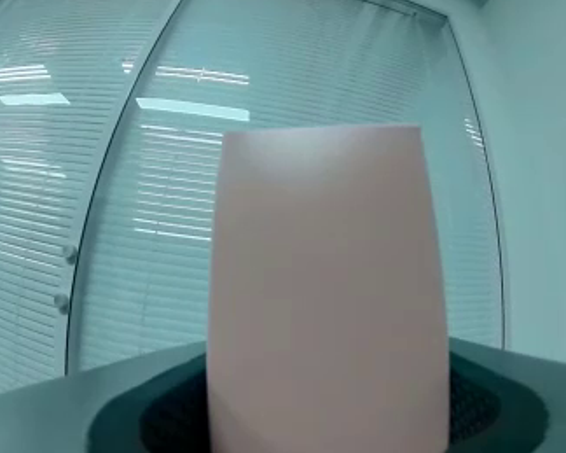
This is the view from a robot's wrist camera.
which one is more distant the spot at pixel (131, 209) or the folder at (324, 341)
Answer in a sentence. The spot at pixel (131, 209) is more distant.
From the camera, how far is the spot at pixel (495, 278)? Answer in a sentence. It's roughly 59.8 centimetres from the lens.
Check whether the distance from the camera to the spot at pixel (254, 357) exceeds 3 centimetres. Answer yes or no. Yes.
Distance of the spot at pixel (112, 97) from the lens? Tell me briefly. Looks like 60.7 centimetres.
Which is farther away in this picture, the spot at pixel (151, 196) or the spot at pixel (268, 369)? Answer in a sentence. I think the spot at pixel (151, 196).
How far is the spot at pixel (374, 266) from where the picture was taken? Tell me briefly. Looks like 7.3 centimetres.
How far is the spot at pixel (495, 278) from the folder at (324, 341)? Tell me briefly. Approximately 79.5 centimetres.
